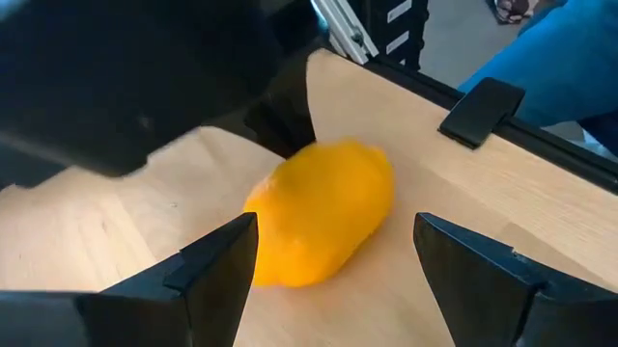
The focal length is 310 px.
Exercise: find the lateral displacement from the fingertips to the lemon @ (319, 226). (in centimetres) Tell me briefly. 0.7 cm left, more or less.
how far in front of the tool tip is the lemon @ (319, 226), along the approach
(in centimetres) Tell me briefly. 0.8 cm or so.
